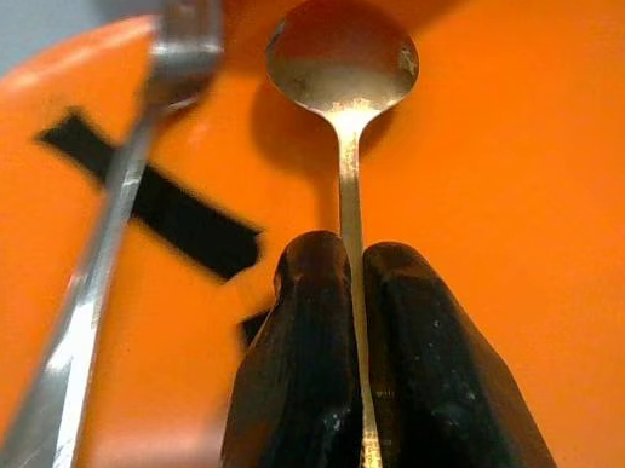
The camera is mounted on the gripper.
1. Need the farther of the spot at (234,292) and the spot at (56,150) from the camera.
the spot at (56,150)
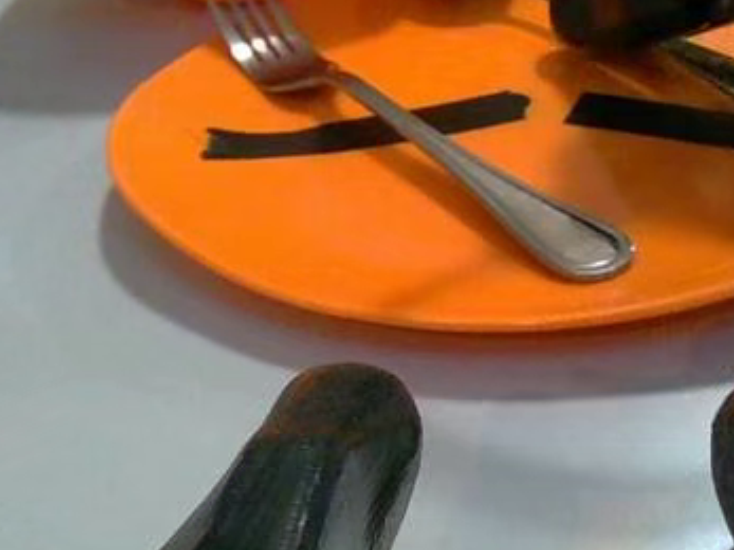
2. Need the farther of the spot at (218,506) and the spot at (555,51) from the camera.
the spot at (555,51)
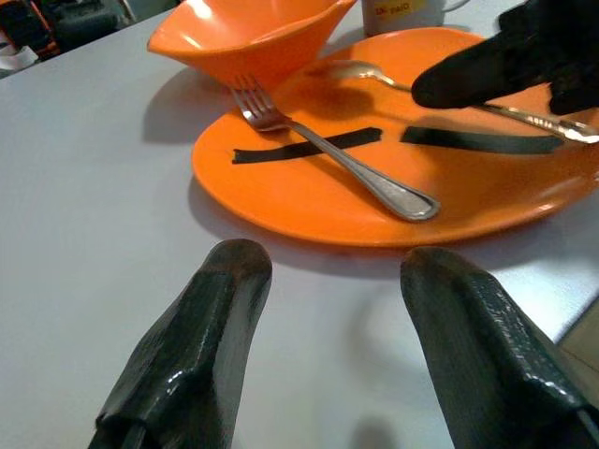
3. Need the farther of the spot at (430,79) and the spot at (239,378) from the camera.
the spot at (430,79)
